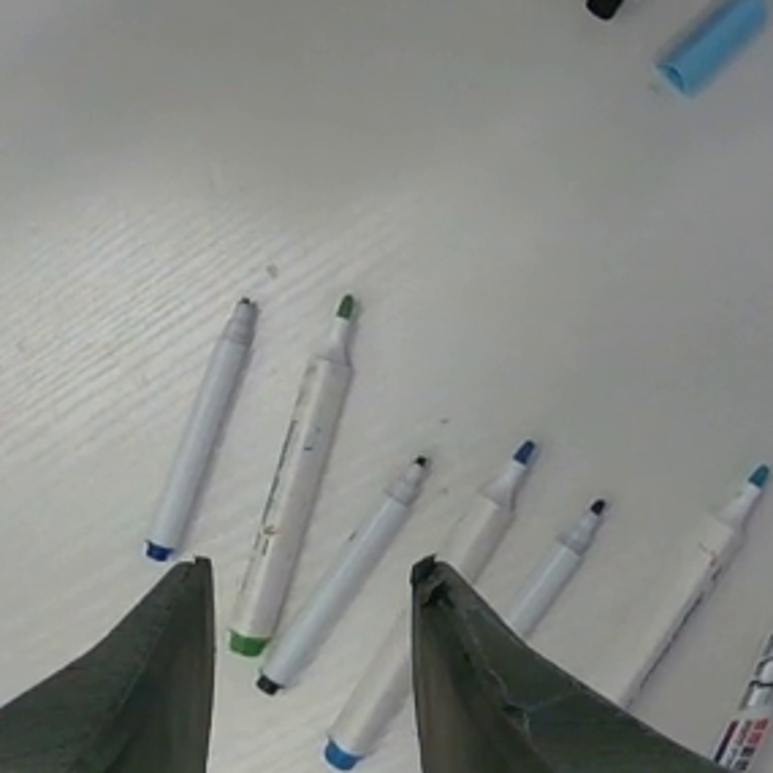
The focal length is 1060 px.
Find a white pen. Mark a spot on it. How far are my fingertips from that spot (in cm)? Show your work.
Where the fingertips would meet: pixel (312, 576), depth: about 14.9 cm
White pen: pixel (329, 372), depth: about 31.4 cm
Ahead = object depth - fingertip depth = 31.4 - 14.9 = 16.5 cm
Right of the fingertips: about 0.3 cm
Down from the fingertips: about -4.2 cm
Total distance = sqrt(ahead^2 + right^2 + down^2) = sqrt(16.5^2 + 0.3^2 + (-4.2)^2) = 17.0 cm
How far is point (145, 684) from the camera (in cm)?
9.8
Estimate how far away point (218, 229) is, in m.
0.327
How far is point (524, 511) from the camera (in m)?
0.312
